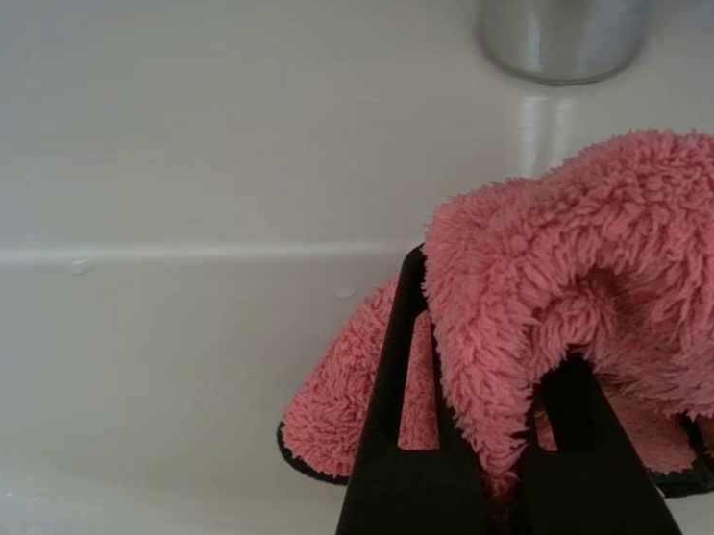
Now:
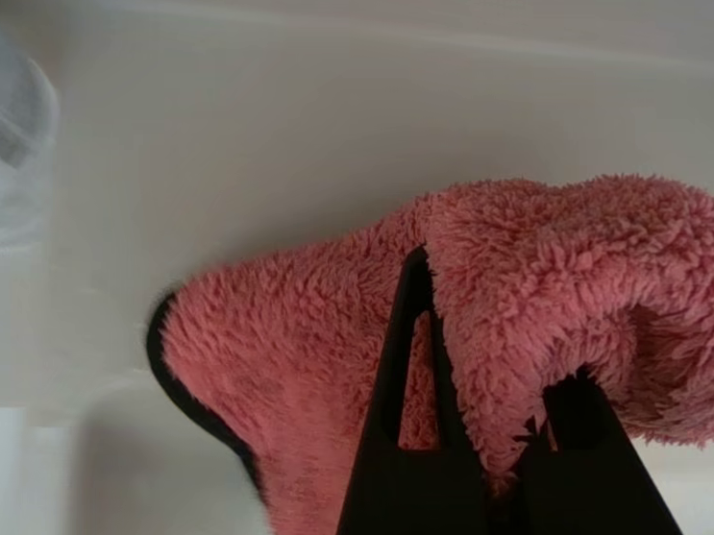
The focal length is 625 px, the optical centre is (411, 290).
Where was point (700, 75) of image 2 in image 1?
[358, 41]
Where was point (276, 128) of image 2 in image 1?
out of view
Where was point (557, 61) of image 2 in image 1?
[201, 53]
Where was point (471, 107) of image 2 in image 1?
[95, 98]
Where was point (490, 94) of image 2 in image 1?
[119, 87]
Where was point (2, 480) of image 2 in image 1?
out of view
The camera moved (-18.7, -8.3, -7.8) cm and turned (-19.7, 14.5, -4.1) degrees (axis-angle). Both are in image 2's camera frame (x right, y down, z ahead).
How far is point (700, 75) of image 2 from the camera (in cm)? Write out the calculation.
In image 1: (358, 41)
Lens distortion: small
With the camera's turn undone = (358, 41) rotated by (19.7, -14.5, 4.1) degrees = (188, -301)
Parallax in x = 188 - 700 = -512 px
Pixels from centre = 188 - 411 = -223 px
Depth = (focal length · move right - pixels from centre · move ahead) / parallax = (625 · (-18.7) - (-223) · (-7.8)) / (-512) = (-11687.5 - 1739.4) / (-512) = -13426.9 / (-512) = 26.2 cm
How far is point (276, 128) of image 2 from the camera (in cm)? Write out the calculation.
In image 1: out of view, so can't triangulate
Estimated depth ≈ 22.5 cm
